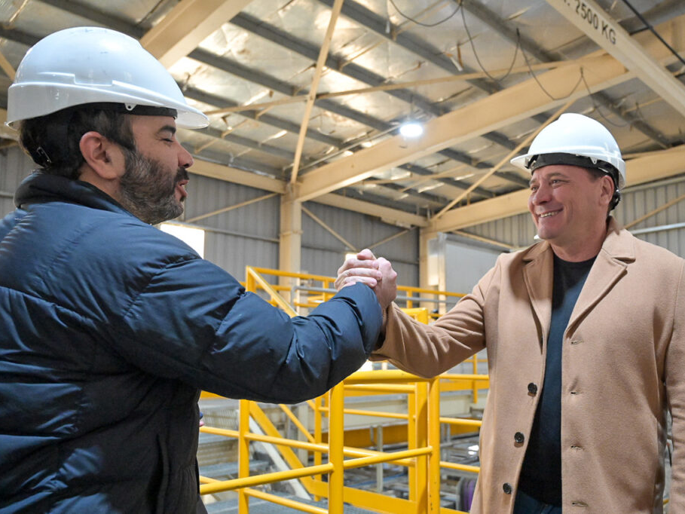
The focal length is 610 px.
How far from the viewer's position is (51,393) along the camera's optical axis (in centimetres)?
117

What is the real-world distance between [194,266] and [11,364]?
0.39 m

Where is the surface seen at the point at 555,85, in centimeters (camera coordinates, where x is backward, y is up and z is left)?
(-913, 261, -323)

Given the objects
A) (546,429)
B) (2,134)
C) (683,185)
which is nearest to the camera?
(546,429)

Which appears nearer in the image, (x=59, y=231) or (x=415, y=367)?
(x=59, y=231)

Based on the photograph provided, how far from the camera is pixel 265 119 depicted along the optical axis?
11.7 m

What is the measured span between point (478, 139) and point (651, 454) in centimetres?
1159

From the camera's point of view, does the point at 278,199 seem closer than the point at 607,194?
No

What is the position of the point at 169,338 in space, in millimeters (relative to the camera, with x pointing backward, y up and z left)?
(-1211, -161, 343)

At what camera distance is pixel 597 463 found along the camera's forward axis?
173cm

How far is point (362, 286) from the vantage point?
1.60 metres

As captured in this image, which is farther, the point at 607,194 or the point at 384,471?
the point at 384,471

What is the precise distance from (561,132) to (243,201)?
1274cm

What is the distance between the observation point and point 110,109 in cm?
144

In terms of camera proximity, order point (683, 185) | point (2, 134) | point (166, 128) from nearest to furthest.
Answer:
point (166, 128) < point (2, 134) < point (683, 185)

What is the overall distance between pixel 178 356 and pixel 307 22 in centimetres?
802

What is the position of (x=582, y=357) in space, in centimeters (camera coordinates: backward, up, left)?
(-182, -31, -73)

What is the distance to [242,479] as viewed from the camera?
2583 mm

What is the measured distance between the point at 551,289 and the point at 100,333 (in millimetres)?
1439

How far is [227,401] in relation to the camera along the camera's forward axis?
910 centimetres

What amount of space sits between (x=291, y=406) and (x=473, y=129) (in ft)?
19.0

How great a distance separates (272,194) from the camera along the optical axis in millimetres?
14691

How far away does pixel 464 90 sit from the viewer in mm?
10509
